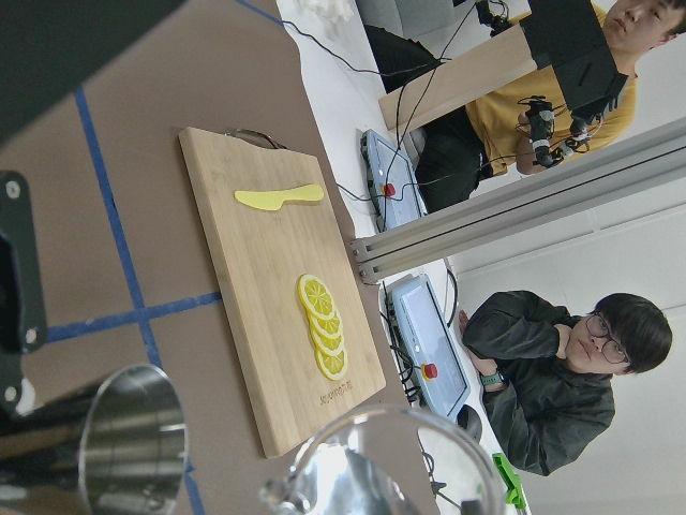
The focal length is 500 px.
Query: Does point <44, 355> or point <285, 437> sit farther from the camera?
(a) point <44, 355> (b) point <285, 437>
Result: (b) point <285, 437>
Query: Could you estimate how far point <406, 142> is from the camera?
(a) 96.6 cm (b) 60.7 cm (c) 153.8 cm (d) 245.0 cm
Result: (c) 153.8 cm
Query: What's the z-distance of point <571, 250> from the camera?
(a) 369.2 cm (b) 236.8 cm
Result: (b) 236.8 cm
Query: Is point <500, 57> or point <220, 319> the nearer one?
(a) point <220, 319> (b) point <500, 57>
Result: (a) point <220, 319>
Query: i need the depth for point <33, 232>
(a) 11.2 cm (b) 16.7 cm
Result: (b) 16.7 cm
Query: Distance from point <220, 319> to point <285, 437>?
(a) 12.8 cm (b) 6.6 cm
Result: (a) 12.8 cm
